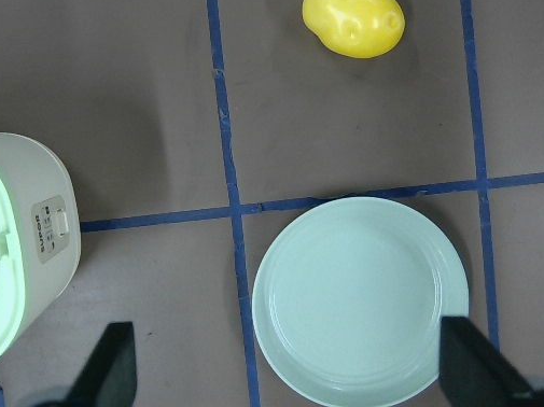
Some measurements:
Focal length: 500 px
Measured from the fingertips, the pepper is 33 centimeters away.
